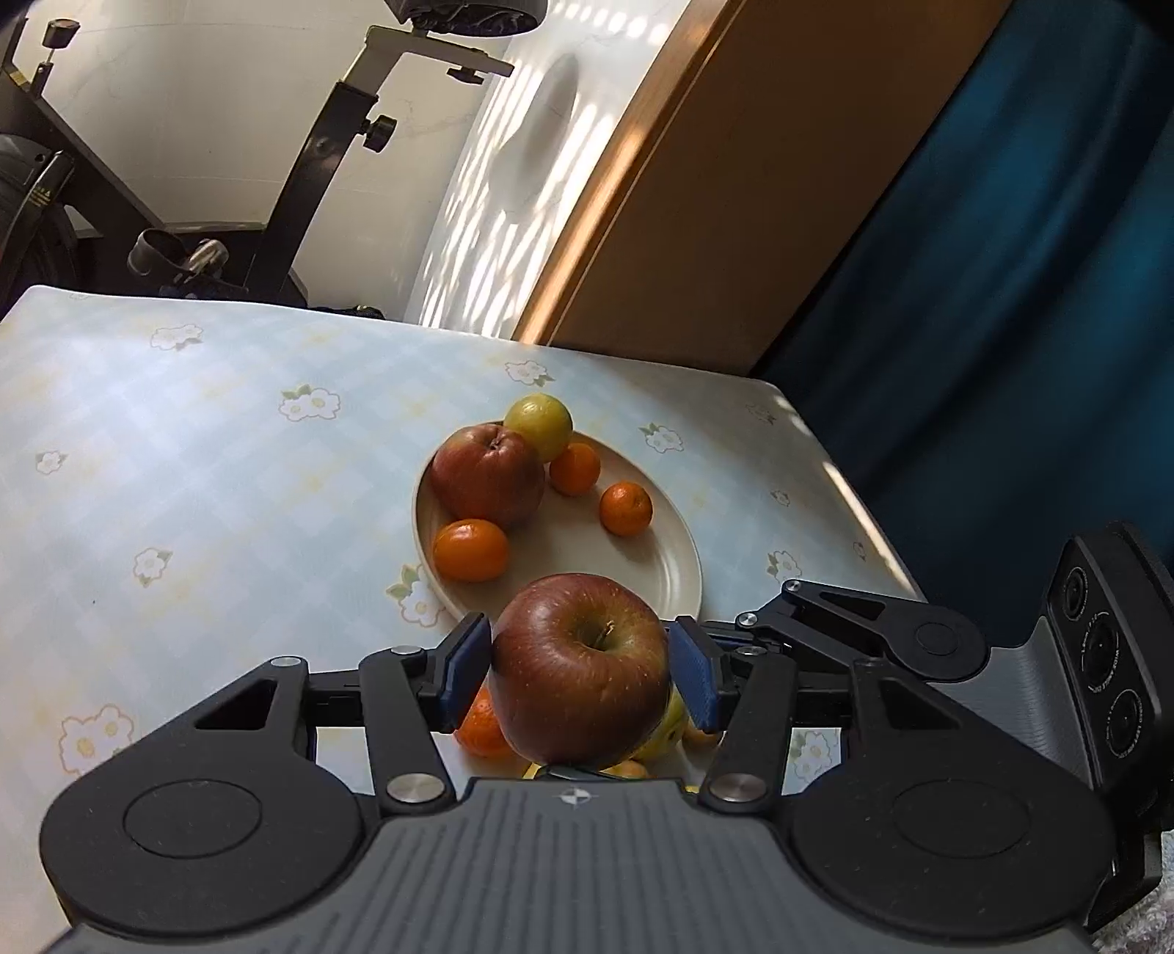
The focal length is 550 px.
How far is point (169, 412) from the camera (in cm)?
28.3
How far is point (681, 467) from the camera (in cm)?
48.3
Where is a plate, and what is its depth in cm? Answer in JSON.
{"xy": [564, 538], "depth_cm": 36.2}
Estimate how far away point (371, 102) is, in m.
0.524
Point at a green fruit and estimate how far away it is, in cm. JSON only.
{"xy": [540, 419], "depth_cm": 34.7}
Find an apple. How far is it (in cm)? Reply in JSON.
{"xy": [580, 684], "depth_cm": 13.7}
